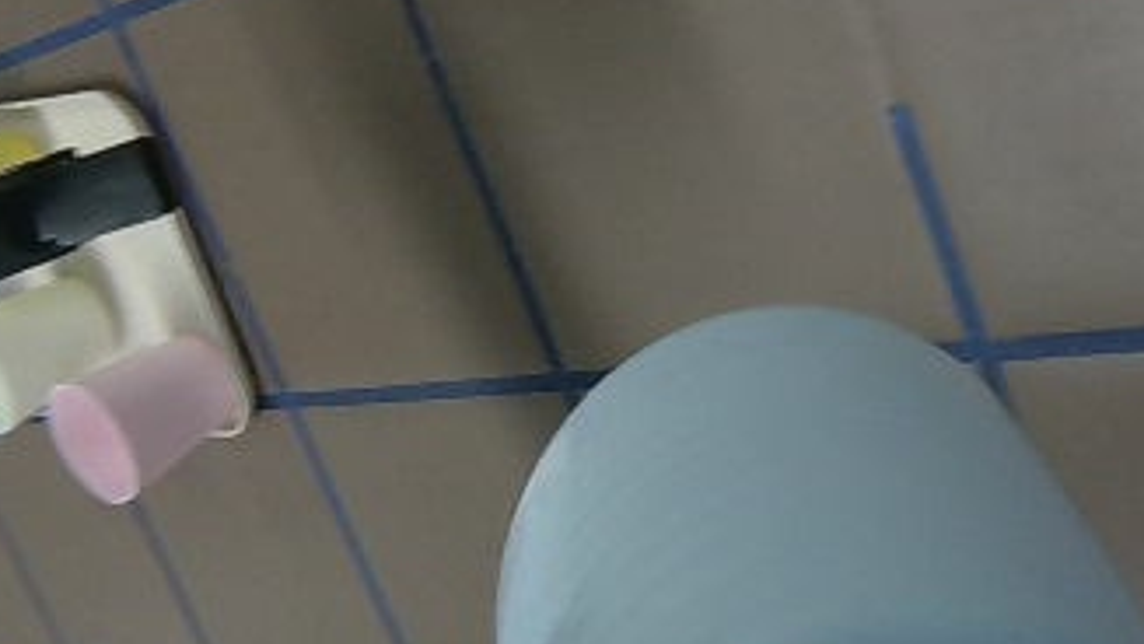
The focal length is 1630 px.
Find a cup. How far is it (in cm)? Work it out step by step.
Position in the image: (124, 425)
Edges: (62, 460), (241, 371)
Size in pixels = √((241 - 62)² + (460 - 371)²) = 200 px
Physical size ≈ 11.0 cm
Distance = focal length · physical size / size in pixels = 1630 · 11.0 / 200 = 89.7 cm
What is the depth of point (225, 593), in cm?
111.1
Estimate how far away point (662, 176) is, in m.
0.70
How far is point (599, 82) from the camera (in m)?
0.69
